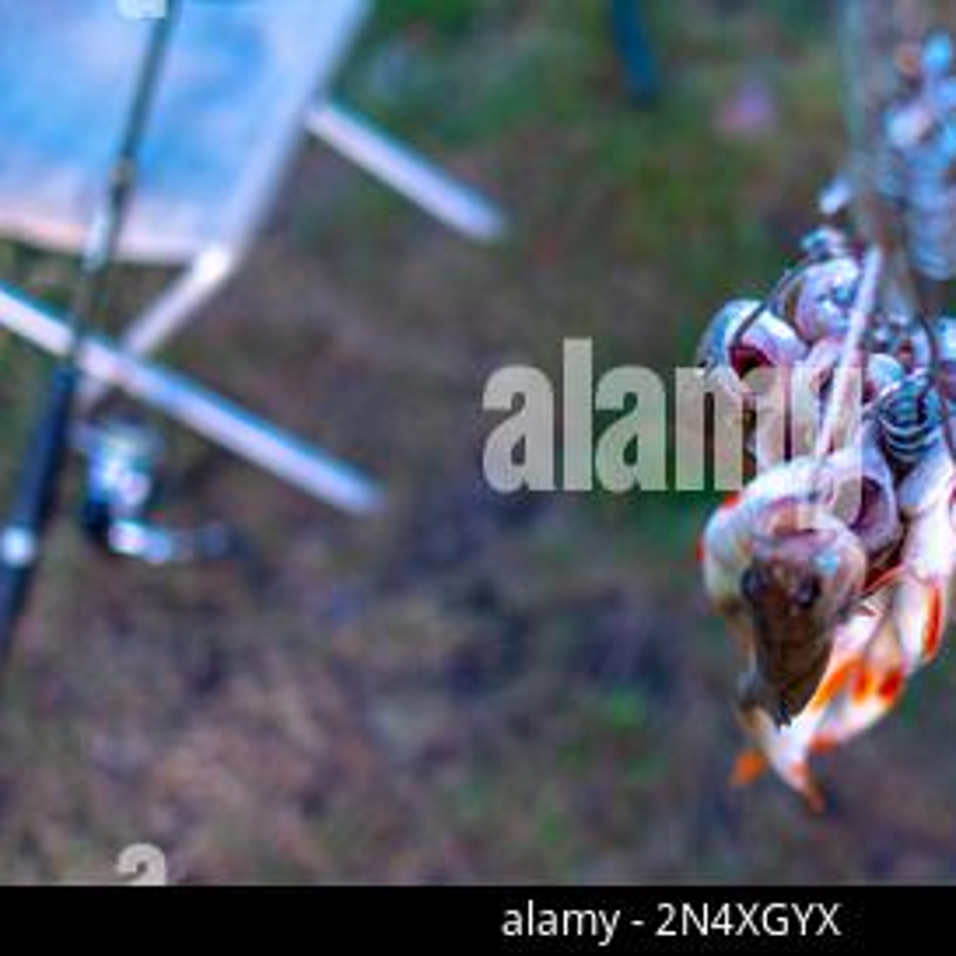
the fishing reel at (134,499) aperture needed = 0.07 m.
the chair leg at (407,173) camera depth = 1.60 m.
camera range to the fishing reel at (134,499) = 1.41 m.
